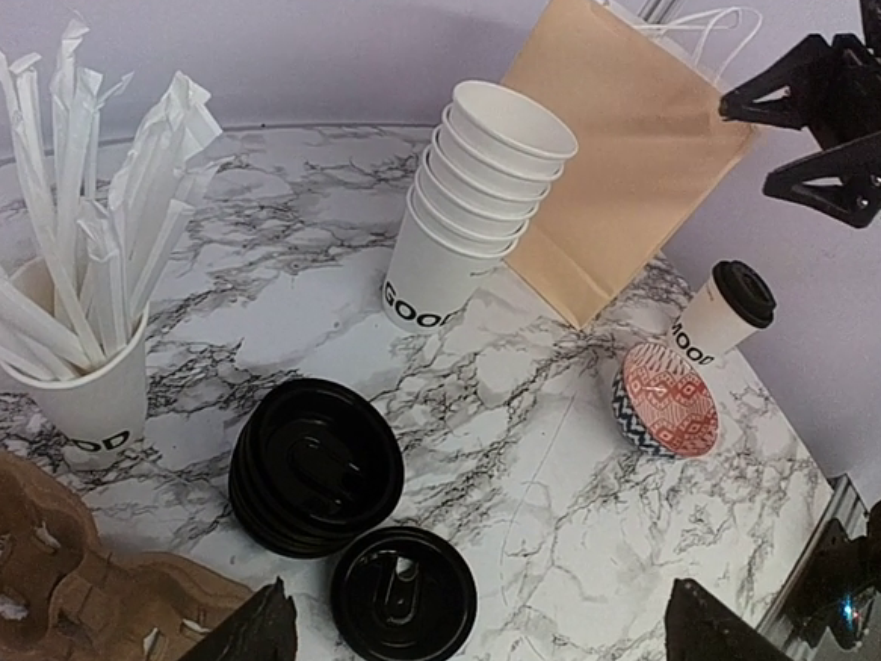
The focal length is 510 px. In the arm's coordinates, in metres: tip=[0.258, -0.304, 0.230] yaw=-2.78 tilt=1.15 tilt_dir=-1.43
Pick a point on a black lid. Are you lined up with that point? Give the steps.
Black lid: at (402, 586)
Where the gripper would land, going straight down: (319, 657)
Gap right in the image ~ 0.047 m
Gap up in the image ~ 0.051 m
Image right, in the arm's axes = (cos(yaw), sin(yaw)) = (cos(-2.78), sin(-2.78)) = (-0.935, -0.354)
Image up, in the arm's axes = (-sin(yaw), cos(yaw)) = (0.354, -0.935)
Move = gap right * image right + gap up * image up = 0.047 * (-0.935, -0.354) + 0.051 * (0.354, -0.935) = (-0.026, -0.064) m
Target = tip + move = (0.258, -0.304) + (-0.026, -0.064) = (0.232, -0.368) m
Distance to move = sqrt((-0.026)**2 + (-0.064)**2) = 0.069 m
Lined up (within 0.02 m)? 0.069 >= 0.02, so no
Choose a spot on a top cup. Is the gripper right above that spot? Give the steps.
Top cup: at (497, 109)
Where the gripper would land, going straight down: (319, 657)
Gap right in the image ~ 0.035 m
Gap up in the image ~ 0.312 m
Image right, in the arm's axes = (cos(yaw), sin(yaw)) = (cos(-2.78), sin(-2.78)) = (-0.935, -0.354)
Image up, in the arm's axes = (-sin(yaw), cos(yaw)) = (0.354, -0.935)
Move = gap right * image right + gap up * image up = 0.035 * (-0.935, -0.354) + 0.312 * (0.354, -0.935) = (0.078, -0.304) m
Target = tip + move = (0.258, -0.304) + (0.078, -0.304) = (0.336, -0.608) m
Distance to move = sqrt(0.078**2 + (-0.304)**2) = 0.314 m
Lined up (within 0.02 m)? 0.314 >= 0.02, so no
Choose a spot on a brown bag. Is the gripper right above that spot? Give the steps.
Brown bag: at (658, 147)
Where the gripper would land, going straight down: (319, 657)
Gap right in the image ~ 0.177 m
Gap up in the image ~ 0.351 m
Image right, in the arm's axes = (cos(yaw), sin(yaw)) = (cos(-2.78), sin(-2.78)) = (-0.935, -0.354)
Image up, in the arm's axes = (-sin(yaw), cos(yaw)) = (0.354, -0.935)
Move = gap right * image right + gap up * image up = 0.177 * (-0.935, -0.354) + 0.351 * (0.354, -0.935) = (-0.041, -0.391) m
Target = tip + move = (0.258, -0.304) + (-0.041, -0.391) = (0.217, -0.695) m
Distance to move = sqrt((-0.041)**2 + (-0.391)**2) = 0.393 m
Lined up (within 0.02 m)? 0.393 >= 0.02, so no
